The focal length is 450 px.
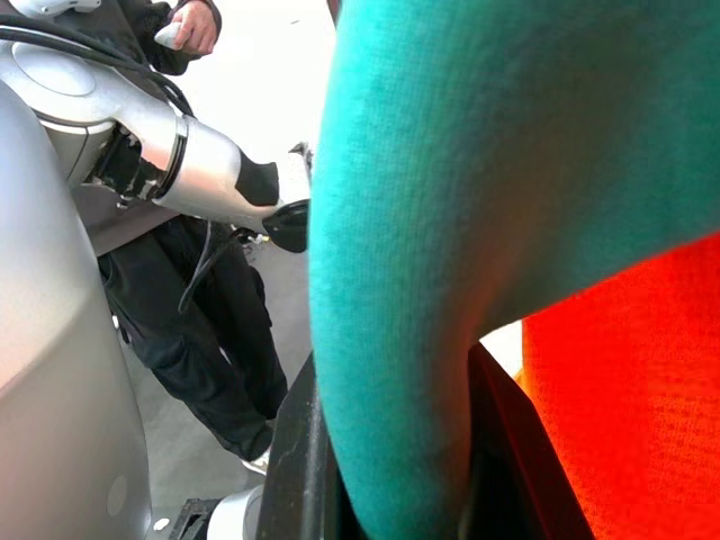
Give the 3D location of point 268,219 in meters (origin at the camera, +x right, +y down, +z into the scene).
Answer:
(-0.069, -0.039, 0.355)

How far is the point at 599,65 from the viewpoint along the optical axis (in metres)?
0.05

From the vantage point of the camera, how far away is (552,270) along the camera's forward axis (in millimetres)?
65

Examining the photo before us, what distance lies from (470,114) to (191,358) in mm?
934

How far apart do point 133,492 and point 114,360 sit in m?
0.07

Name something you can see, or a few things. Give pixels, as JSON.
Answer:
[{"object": "teal strap", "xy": [428, 226]}]

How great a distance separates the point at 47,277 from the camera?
0.18 m

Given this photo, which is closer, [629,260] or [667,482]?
[629,260]

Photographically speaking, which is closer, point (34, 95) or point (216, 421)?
point (34, 95)

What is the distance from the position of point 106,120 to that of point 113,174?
0.123 ft

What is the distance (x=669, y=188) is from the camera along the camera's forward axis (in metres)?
0.06

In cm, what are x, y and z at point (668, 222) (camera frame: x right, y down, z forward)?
(4.5, -0.7, 6.3)

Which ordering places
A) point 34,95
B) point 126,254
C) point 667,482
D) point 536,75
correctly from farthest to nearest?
point 126,254 → point 34,95 → point 667,482 → point 536,75

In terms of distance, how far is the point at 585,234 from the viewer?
63mm

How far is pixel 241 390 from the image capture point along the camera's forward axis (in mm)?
964

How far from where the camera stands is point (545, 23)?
44mm

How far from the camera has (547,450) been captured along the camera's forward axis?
2.53 inches

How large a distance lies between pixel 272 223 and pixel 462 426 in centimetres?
31.4
